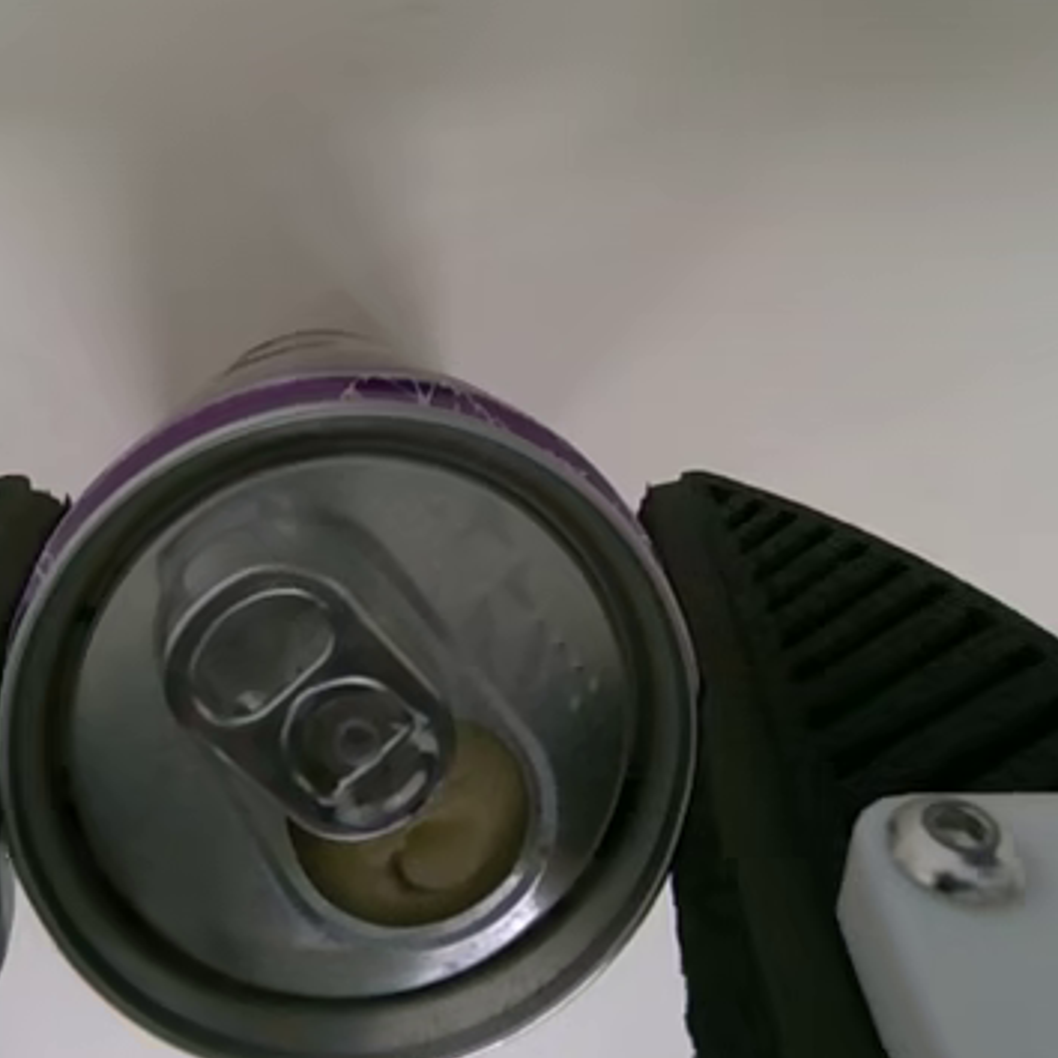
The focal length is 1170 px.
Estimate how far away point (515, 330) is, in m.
0.234
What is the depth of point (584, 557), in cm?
9.8
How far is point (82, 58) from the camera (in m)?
0.217
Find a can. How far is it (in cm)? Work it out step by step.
Pixel: (342, 754)
Edges: (91, 982), (599, 475)
Apparent size = √((599 - 91)² + (982 - 475)²) = 718 px
True size ≈ 5.8 cm
Depth = focal length × true size / apparent size = 1170 × 5.8 / 718 = 9.5 cm
